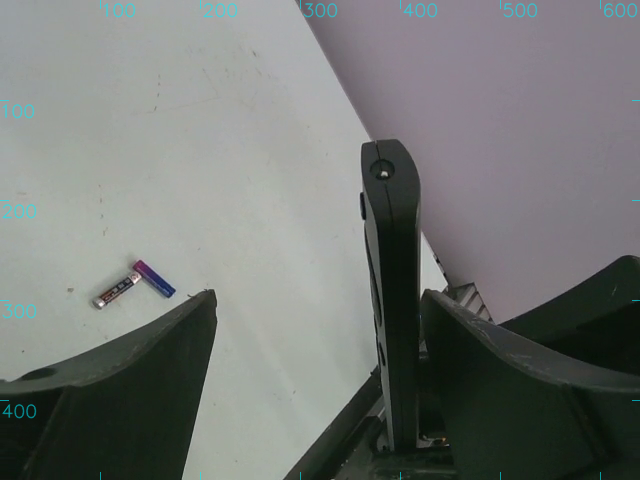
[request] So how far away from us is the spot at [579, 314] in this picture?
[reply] 15.9 cm.
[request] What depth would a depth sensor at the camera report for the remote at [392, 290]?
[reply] 10.5 cm.
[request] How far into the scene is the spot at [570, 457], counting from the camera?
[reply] 6.2 cm.
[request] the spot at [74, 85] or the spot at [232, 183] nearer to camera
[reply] The spot at [74, 85].
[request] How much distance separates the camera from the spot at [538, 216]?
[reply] 63.6 cm.
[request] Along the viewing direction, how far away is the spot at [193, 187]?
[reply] 41.7 cm.
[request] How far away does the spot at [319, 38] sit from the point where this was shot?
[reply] 74.3 cm.
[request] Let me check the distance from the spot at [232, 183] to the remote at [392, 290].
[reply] 37.9 cm.
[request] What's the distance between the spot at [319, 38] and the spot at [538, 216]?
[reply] 51.2 cm.
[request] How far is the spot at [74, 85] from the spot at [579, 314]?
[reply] 43.9 cm.
